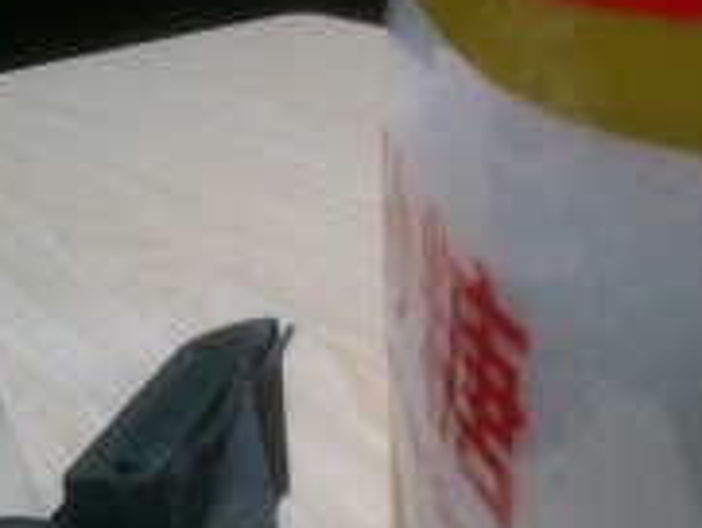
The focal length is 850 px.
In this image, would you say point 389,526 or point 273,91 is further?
point 273,91

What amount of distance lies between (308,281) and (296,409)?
82 mm

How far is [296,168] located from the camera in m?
0.437

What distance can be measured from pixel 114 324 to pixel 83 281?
4.3cm

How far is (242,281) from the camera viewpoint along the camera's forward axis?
334 millimetres

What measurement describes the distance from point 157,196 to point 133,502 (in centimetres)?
35.9

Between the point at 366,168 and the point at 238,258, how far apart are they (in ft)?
0.338

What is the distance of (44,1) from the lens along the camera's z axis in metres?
0.894

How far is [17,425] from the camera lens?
0.264 m

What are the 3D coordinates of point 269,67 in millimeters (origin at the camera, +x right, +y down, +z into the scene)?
(-54, -137, 615)

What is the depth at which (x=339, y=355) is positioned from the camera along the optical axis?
0.279m

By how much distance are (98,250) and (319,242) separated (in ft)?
0.306

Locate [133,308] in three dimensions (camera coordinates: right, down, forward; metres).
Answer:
(-0.079, 0.017, 0.324)

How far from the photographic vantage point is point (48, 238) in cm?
38.7

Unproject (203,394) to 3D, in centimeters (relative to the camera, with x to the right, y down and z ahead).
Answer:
(-1.5, 1.3, 8.8)

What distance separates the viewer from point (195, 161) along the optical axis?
460 millimetres

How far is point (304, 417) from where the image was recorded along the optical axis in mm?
251

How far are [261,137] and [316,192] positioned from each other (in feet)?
0.302

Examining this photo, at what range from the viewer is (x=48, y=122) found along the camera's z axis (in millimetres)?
541
